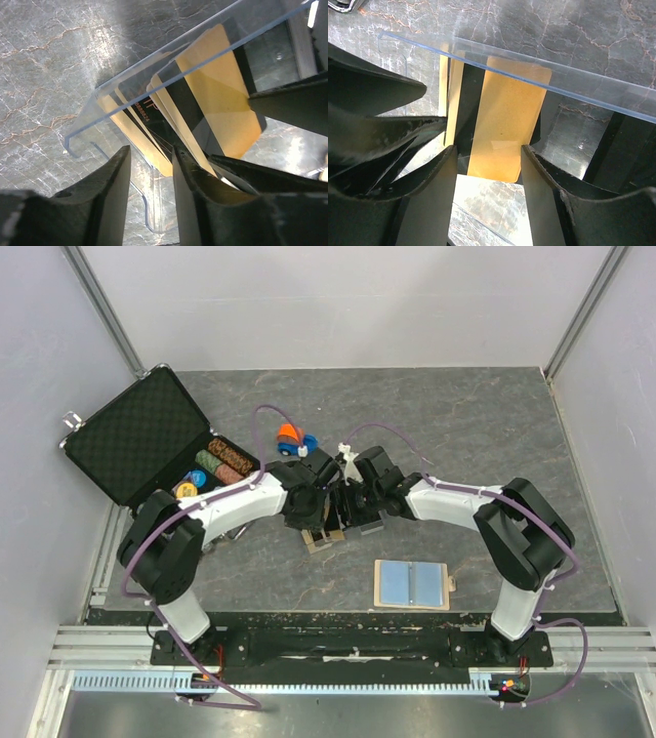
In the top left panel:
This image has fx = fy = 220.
The spot at 141,117 appears at a camera distance of 14.1cm.
The distance from the spot at 285,61 to the spot at 97,56 is 13.0cm.
Measured from the camera, the spot at 186,69 is 11.6cm away.
Looking through the camera, the spot at 285,61 is about 15.8cm away.
The camera sees the spot at 194,143 at a depth of 14.0cm.
The distance between the lens and the spot at 258,51 is 15.4cm.
In camera coordinates, the spot at 245,48 has a depth of 15.2cm.
The distance between the camera and the spot at 97,56 comes out to 14.8cm.
